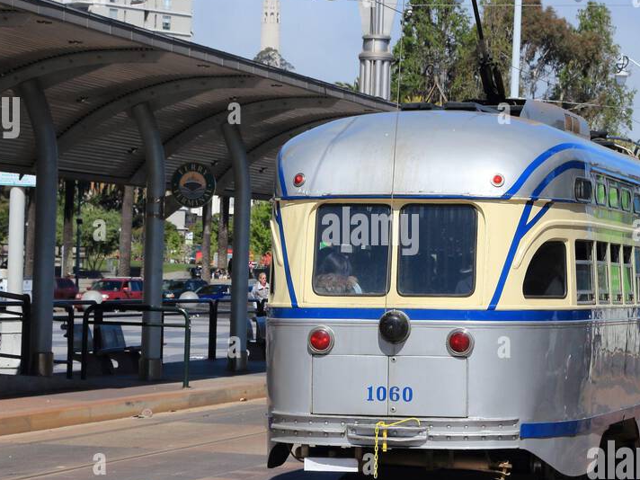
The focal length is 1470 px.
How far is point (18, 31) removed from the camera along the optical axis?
17.3 meters

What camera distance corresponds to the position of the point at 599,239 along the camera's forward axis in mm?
12150

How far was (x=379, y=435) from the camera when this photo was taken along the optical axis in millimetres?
10688

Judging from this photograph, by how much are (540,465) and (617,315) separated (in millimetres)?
1813

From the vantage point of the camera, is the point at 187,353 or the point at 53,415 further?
the point at 187,353

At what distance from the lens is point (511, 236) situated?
10937 mm

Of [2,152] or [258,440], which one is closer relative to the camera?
[258,440]

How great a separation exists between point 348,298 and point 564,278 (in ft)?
5.64

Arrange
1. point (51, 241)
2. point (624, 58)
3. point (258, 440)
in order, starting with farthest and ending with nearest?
point (624, 58) → point (51, 241) → point (258, 440)

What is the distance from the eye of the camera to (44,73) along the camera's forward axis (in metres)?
19.2

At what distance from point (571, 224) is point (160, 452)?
20.1 feet

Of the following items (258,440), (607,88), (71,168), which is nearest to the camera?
(258,440)

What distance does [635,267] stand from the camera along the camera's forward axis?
1332 cm

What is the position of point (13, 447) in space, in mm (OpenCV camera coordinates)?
(-3330, 2256, 16069)

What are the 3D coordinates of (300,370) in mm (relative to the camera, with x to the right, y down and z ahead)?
(-147, 994, 11164)

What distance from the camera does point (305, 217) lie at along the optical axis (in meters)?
11.4

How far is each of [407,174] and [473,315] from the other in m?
1.20

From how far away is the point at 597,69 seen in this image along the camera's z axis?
74.1m

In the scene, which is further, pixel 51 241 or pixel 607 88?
pixel 607 88

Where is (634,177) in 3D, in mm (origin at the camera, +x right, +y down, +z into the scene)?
(2900, -578, 13495)

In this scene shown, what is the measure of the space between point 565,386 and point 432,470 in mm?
1764

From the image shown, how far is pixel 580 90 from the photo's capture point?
74282mm

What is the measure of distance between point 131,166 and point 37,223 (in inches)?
216
